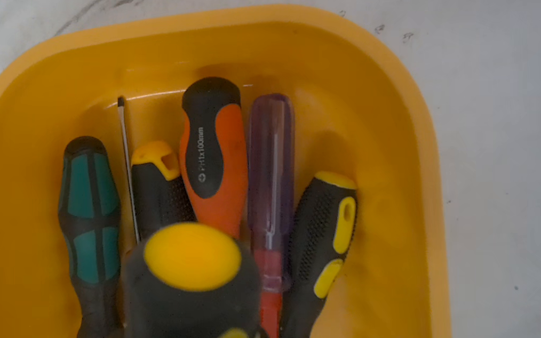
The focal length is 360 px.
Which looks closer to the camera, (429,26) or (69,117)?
(69,117)

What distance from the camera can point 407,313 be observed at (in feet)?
0.46

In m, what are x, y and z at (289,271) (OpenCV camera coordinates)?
(0.006, 0.043, 0.170)

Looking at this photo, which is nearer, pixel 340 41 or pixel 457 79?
pixel 340 41

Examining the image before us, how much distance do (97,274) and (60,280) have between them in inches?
0.94

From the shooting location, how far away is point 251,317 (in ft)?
0.21

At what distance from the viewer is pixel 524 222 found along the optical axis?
0.637 feet

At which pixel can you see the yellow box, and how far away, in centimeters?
(411,111), 11.9 centimeters

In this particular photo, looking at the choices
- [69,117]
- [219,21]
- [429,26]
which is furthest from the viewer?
[429,26]

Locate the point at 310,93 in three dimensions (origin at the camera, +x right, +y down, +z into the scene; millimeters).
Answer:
(17, -34, 176)

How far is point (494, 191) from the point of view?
192 mm

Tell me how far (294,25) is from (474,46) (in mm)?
109

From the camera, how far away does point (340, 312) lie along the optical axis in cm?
19.0

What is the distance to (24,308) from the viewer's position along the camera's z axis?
14.1 centimetres

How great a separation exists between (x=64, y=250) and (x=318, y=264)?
0.406ft

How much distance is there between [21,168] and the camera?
139 mm

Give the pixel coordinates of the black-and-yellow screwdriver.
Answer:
(189, 322)

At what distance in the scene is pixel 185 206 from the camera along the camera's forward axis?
0.16m

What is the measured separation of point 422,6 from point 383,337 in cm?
13.8
